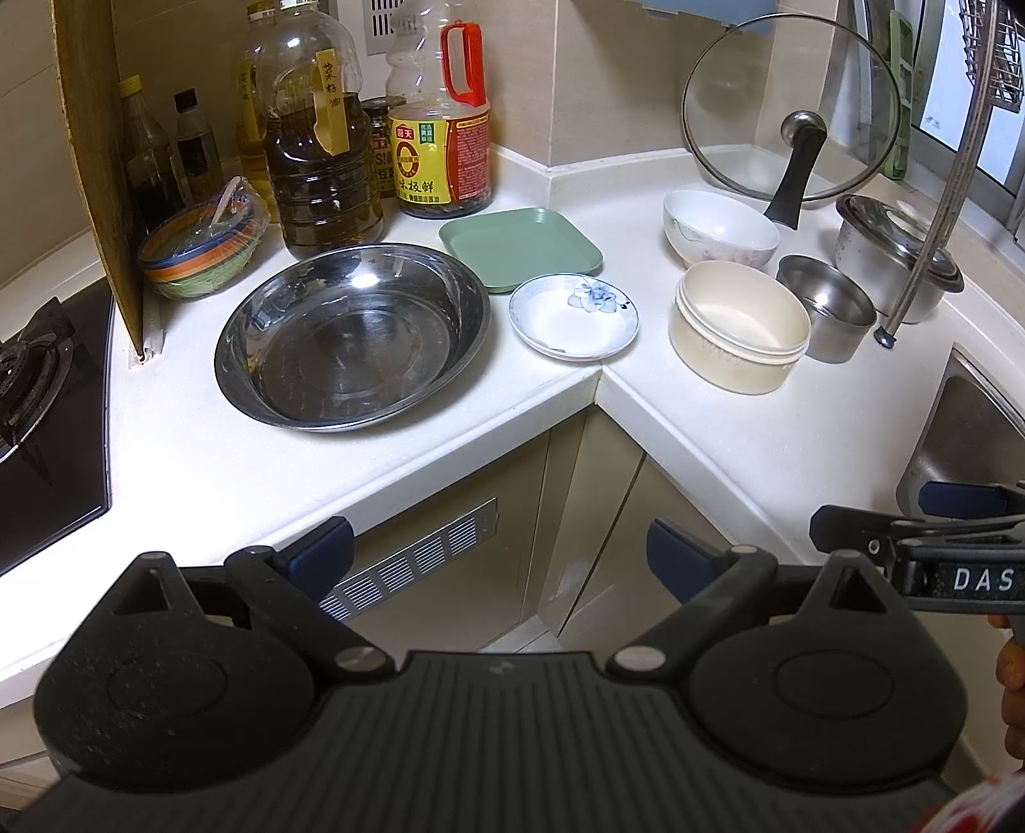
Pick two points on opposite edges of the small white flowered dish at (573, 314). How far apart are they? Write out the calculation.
Physical span ~ 10.3 cm
Edges: (508, 306), (639, 330)
Span in the image = sqrt((639 - 508)**2 + (330 - 306)**2) = 133 px
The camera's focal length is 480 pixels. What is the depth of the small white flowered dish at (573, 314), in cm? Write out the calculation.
Distance = focal length * physical span / span in the image = 480 * 10.3 / 133 = 37.2 cm
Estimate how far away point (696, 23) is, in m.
0.417
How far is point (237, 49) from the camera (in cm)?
41.0
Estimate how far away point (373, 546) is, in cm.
36.4
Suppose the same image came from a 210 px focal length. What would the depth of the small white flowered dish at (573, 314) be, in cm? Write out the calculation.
Distance = focal length * physical span / span in the image = 210 * 10.3 / 133 = 16.3 cm
